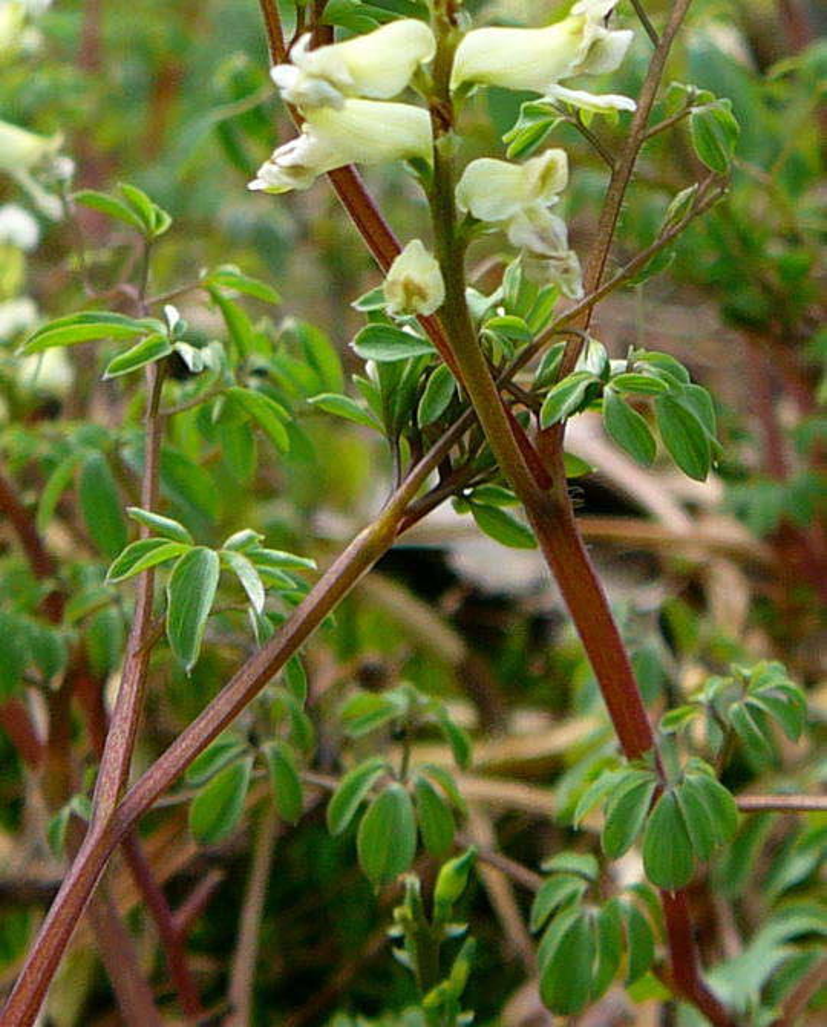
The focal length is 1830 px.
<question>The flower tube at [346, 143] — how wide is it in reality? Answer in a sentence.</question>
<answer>The breadth of the flower tube at [346, 143] is about 0.4 cm.</answer>
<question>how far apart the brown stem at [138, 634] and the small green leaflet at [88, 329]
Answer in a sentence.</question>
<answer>As the crow flies, the brown stem at [138, 634] to the small green leaflet at [88, 329] is 2.9 cm.</answer>
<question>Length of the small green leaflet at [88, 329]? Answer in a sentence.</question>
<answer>The actual length of the small green leaflet at [88, 329] is close to 1.3 cm.</answer>
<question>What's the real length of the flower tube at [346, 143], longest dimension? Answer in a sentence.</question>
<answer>Physically, the flower tube at [346, 143] is about 1.5 cm in length.</answer>
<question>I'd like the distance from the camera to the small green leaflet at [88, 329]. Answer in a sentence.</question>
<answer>In this image, the depth of the small green leaflet at [88, 329] is roughly 17.1 cm.</answer>
